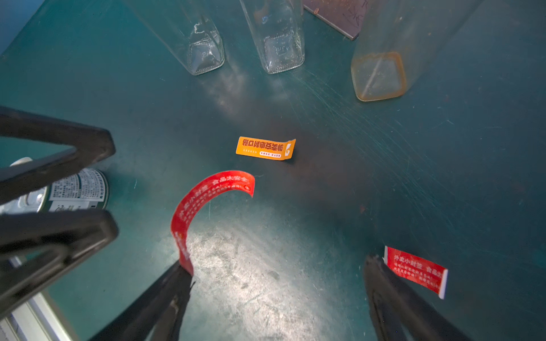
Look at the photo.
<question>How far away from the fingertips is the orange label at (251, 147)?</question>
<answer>approx. 15.6 cm</answer>
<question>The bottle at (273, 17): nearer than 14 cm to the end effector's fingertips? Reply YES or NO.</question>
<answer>NO</answer>
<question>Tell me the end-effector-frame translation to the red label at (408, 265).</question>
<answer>right 12.3 cm, then down 7.0 cm, then forward 5.5 cm</answer>
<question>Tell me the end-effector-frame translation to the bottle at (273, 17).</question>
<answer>left 0.1 cm, then up 12.1 cm, then forward 16.0 cm</answer>
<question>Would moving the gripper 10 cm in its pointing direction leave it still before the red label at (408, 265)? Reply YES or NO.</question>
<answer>NO</answer>
